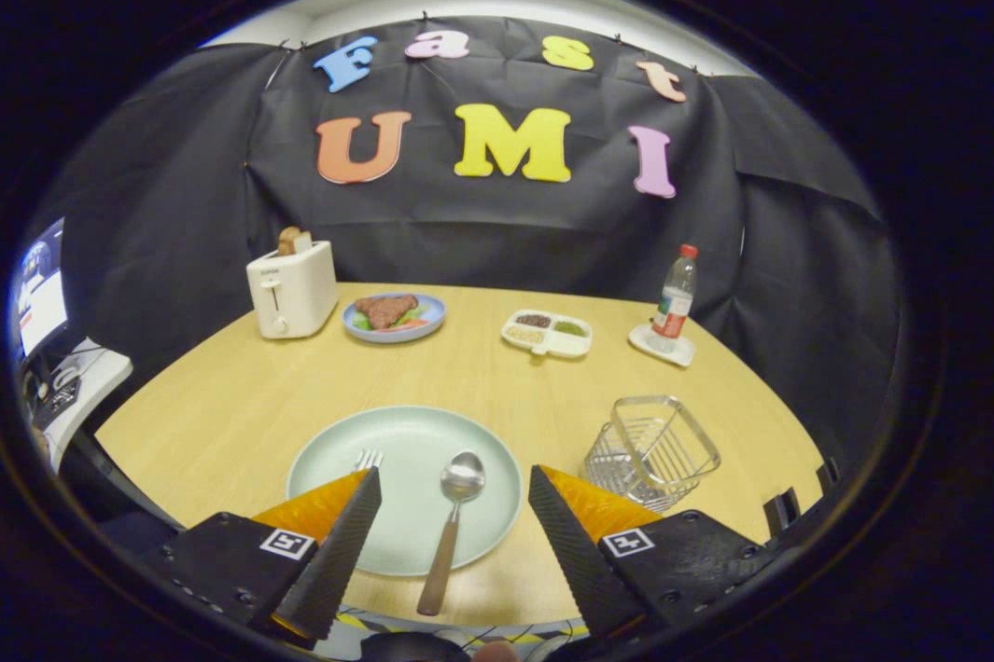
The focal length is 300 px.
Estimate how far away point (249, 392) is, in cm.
34.2
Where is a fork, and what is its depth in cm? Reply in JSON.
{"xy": [368, 460], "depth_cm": 25.5}
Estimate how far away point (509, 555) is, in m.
0.171
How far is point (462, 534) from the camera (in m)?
0.186
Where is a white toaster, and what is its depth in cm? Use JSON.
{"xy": [292, 291], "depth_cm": 43.2}
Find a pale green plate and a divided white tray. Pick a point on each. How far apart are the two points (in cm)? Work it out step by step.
Pale green plate: at (407, 435), depth ≈ 28.6 cm
Divided white tray: at (548, 333), depth ≈ 51.2 cm
Difference in the image plane ≈ 24.0 cm
Depth difference = 51.2 - 28.6 = 22.6 cm
Total distance = √(difference in the image plane² + depth difference²) = √(24.0² + 22.6²) = 33.0 cm
